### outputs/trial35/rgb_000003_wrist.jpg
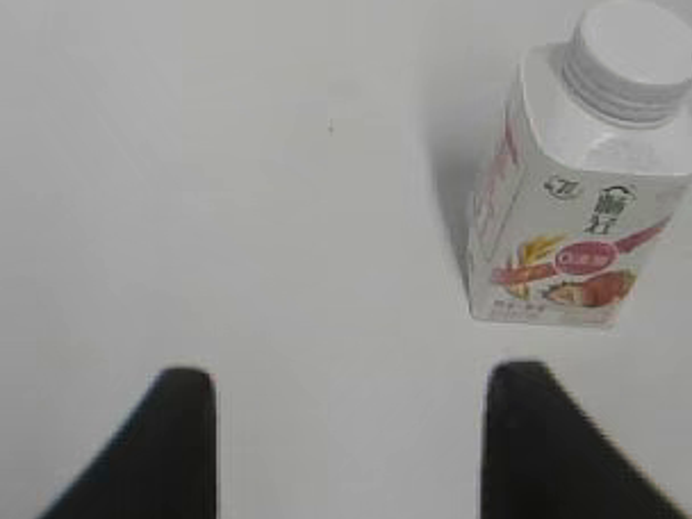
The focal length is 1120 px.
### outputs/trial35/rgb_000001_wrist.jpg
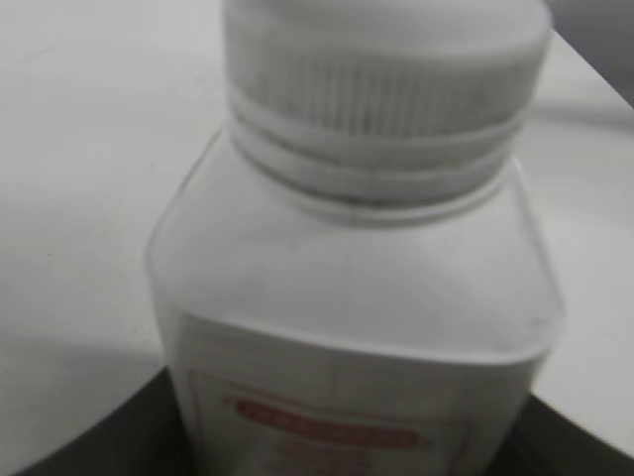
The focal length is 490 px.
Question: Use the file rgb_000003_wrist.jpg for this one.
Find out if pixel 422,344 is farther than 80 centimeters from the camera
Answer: no

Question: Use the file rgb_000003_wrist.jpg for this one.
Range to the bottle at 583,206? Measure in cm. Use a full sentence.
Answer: The bottle at 583,206 appears at a camera distance of 36.0 centimeters.

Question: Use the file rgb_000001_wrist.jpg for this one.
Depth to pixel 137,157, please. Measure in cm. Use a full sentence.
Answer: Measured from the camera, pixel 137,157 is 24.3 centimeters away.

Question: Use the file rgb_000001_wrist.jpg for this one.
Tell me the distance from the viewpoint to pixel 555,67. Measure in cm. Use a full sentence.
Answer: The range from the camera to pixel 555,67 is 43.0 centimeters.

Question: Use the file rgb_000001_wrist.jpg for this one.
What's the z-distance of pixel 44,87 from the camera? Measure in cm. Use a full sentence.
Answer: The camera is separated from pixel 44,87 by 28.9 centimeters.

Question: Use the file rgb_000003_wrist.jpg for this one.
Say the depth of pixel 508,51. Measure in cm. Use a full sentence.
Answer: Measured from the camera, pixel 508,51 is 49.6 centimeters away.

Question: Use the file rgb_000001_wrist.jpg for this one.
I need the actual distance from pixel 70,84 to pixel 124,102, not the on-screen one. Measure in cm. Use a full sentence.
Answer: The distance from pixel 70,84 to pixel 124,102 is 4.0 centimeters.

